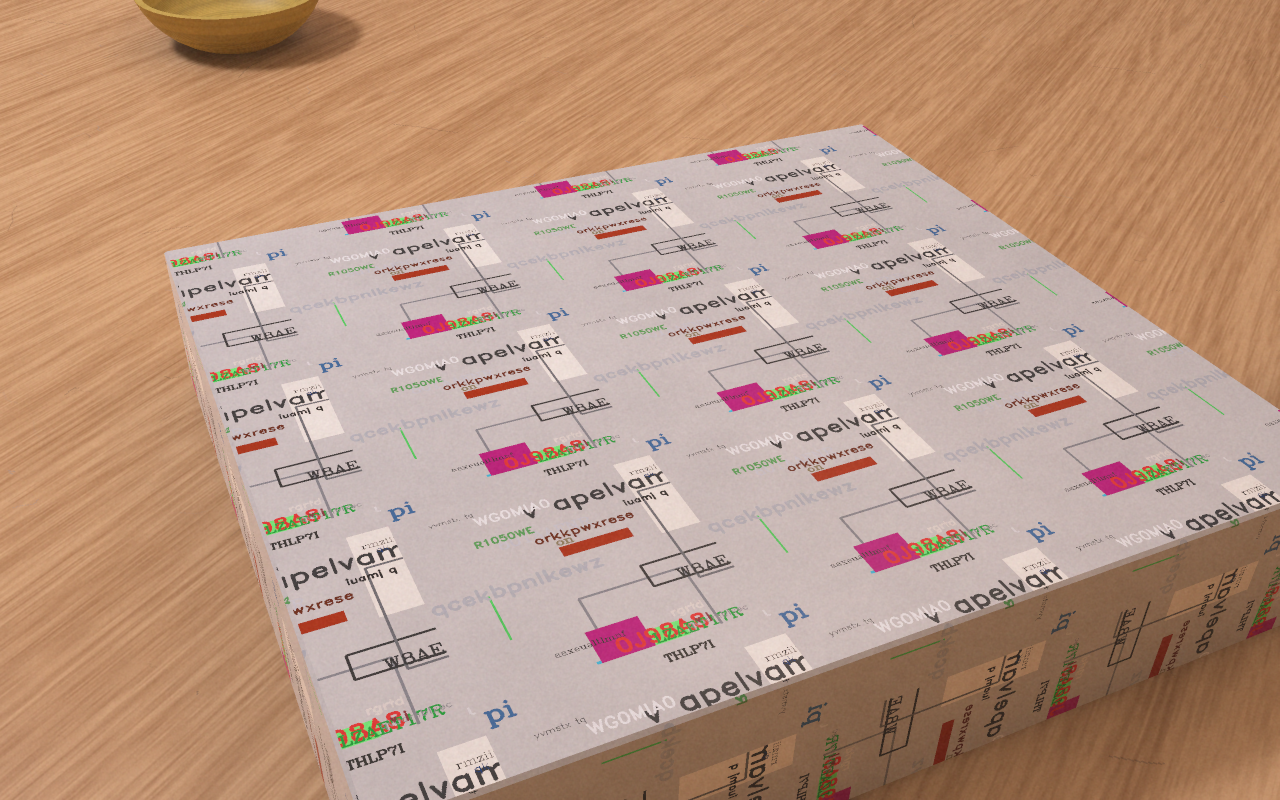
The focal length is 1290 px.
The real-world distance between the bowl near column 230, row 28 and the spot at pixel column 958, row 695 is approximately 43.4 cm.
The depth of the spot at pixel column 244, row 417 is 28.2 cm.
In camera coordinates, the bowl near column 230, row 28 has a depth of 54.6 cm.
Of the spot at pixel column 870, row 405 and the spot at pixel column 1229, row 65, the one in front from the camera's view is the spot at pixel column 870, row 405.
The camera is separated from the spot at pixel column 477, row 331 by 31.3 cm.
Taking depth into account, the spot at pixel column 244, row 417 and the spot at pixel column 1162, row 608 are 19.9 cm apart.
